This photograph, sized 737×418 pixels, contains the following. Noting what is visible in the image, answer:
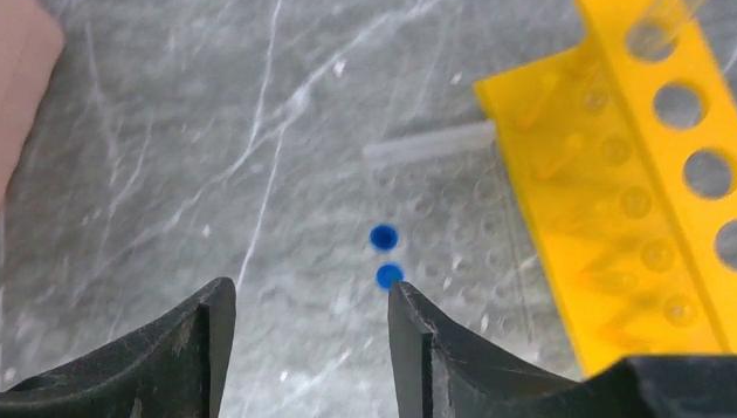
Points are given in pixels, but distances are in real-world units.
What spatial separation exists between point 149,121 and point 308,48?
0.406ft

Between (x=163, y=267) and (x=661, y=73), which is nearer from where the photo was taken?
(x=661, y=73)

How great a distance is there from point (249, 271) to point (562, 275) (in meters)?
0.191

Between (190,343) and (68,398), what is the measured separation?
4.4cm

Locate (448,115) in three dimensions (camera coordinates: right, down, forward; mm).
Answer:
(50, -59, 329)

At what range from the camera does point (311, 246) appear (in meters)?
0.326

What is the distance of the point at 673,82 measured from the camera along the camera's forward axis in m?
0.231

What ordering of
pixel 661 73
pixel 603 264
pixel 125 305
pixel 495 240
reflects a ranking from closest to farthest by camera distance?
pixel 661 73 < pixel 603 264 < pixel 495 240 < pixel 125 305

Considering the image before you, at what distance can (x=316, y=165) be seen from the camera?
0.334 meters

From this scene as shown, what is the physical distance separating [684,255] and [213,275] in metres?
0.261

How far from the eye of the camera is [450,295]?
1.021 ft

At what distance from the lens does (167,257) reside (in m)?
0.335

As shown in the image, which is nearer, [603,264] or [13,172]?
[603,264]

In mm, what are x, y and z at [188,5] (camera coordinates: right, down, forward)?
(-130, -147, 361)

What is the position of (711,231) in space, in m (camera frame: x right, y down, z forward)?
(0.141, 0.009, 0.217)

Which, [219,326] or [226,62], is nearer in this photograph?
[219,326]

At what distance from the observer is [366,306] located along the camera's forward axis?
317 mm

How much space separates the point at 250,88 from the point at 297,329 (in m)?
0.166

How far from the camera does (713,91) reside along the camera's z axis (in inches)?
8.91

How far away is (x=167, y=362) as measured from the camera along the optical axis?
8.8cm

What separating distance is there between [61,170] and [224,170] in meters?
0.126

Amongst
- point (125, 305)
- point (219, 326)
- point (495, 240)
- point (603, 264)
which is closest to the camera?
point (219, 326)

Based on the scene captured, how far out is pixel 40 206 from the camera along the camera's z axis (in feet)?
1.153
